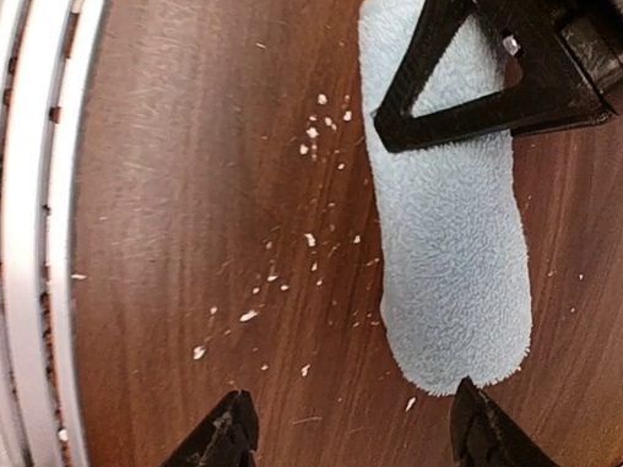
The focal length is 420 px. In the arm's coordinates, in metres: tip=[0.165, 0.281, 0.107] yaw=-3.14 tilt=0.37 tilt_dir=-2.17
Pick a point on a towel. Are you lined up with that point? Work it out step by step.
Towel: pixel (456, 302)
Where the gripper would land: (309, 286)
Error right in the image ≈ 0.047 m
Error up in the image ≈ 0.007 m, after correcting for the viewing angle (in raw pixels, the point is below the landing spot)
Image right, in the arm's axes = (cos(yaw), sin(yaw)) = (cos(-3.14), sin(-3.14)) = (-1.000, -0.002)
Image up, in the arm's axes = (-sin(yaw), cos(yaw)) = (0.002, -1.000)
Move = error right · image right + error up · image up = 0.047 · (-1.000, -0.002) + 0.007 · (0.002, -1.000) = (-0.047, -0.007) m
Target = tip + move = (0.165, 0.281) + (-0.047, -0.007) = (0.118, 0.274) m
Distance to move = √((-0.047)² + (-0.007)²) = 0.048 m
Lined up (within 0.02 m)? 0.048 ≥ 0.02, so no
